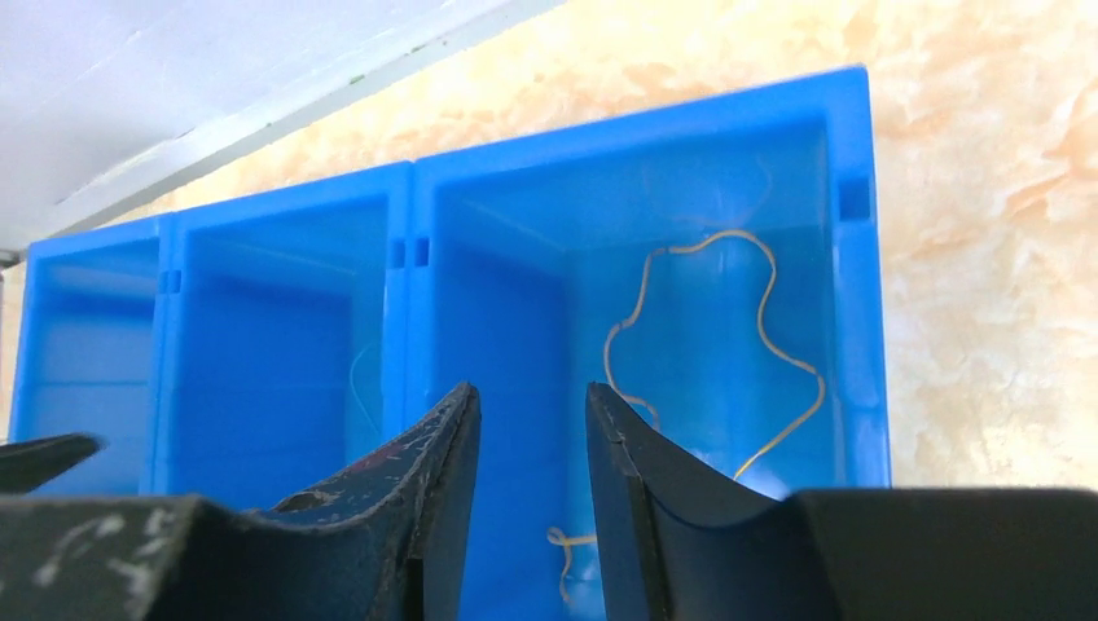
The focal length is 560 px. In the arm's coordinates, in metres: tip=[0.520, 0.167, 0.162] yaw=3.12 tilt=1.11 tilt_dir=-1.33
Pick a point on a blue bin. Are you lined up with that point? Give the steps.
Blue bin: pixel (547, 210)
Going straight down, the gripper lands at: (670, 403)
Offset right in the picture ≈ -0.030 m
Offset up in the picture ≈ 0.077 m
Picture right, in the arm's axes = (cos(yaw), sin(yaw)) = (cos(3.12), sin(3.12)) = (-1.000, 0.022)
Picture up, in the arm's axes = (-sin(yaw), cos(yaw)) = (-0.022, -1.000)
Move = offset right × picture right + offset up × picture up = -0.030 × (-1.000, 0.022) + 0.077 × (-0.022, -1.000) = (0.028, -0.078) m
New position = tip + move = (0.520, 0.167) + (0.028, -0.078) = (0.548, 0.089) m
Length of the move = √(0.028² + (-0.078)²) = 0.083 m
Lined up (within 0.02 m)? 0.083 ≥ 0.02, so no
